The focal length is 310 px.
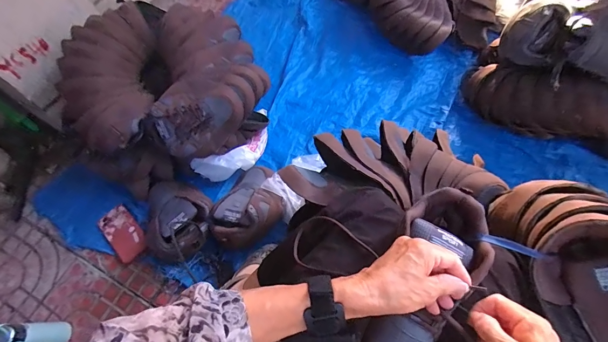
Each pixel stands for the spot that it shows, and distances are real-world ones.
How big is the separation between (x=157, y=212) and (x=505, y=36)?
1.06 metres

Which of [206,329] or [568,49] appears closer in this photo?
[206,329]

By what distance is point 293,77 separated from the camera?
1.09 m

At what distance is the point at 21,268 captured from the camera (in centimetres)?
92.4

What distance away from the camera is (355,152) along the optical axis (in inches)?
22.25

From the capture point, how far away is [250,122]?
3.258ft

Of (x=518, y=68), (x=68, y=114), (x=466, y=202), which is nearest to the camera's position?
(x=466, y=202)

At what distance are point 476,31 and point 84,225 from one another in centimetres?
142.4

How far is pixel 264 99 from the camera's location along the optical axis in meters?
1.03

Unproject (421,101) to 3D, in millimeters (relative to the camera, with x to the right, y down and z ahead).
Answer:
(381, -224, 1012)

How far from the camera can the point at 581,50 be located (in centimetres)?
69.7

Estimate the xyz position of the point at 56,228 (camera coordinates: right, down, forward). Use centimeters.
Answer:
(-73.8, 17.3, 93.3)

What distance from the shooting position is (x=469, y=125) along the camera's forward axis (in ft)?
3.06

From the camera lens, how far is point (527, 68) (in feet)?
2.68

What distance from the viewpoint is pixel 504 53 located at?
2.849 ft

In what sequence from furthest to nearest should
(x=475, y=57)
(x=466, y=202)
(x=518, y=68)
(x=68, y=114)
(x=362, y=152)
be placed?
(x=475, y=57) > (x=68, y=114) > (x=518, y=68) > (x=362, y=152) > (x=466, y=202)

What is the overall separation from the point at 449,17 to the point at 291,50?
0.55m

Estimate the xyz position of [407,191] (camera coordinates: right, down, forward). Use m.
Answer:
(0.176, 0.035, 0.529)

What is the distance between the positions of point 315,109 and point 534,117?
61.8cm

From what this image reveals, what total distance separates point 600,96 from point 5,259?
5.534ft

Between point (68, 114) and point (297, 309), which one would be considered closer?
point (297, 309)

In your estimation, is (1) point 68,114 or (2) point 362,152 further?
(1) point 68,114

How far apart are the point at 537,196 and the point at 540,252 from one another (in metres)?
0.10
